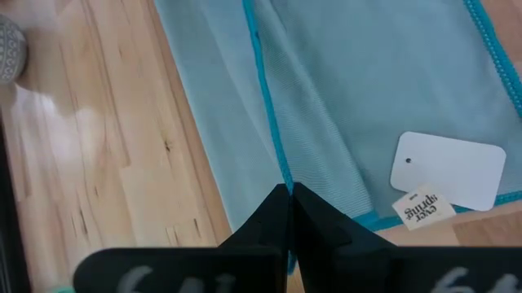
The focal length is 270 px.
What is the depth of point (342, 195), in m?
0.171
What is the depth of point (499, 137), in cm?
13.9
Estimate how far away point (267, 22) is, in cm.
19.5
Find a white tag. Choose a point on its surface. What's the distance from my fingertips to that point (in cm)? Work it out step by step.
Where the fingertips would meet: at (287, 195), depth ≈ 11.0 cm
White tag: at (455, 163), depth ≈ 14.7 cm
Forward = object depth - fingertip depth = 14.7 - 11.0 = 3.7 cm
Right of the fingertips ≈ 9.8 cm
Down from the fingertips ≈ -1.1 cm
Straight-line distance = √(forward² + right² + down²) = √(3.7² + 9.8² + (-1.1)²) = 10.5 cm
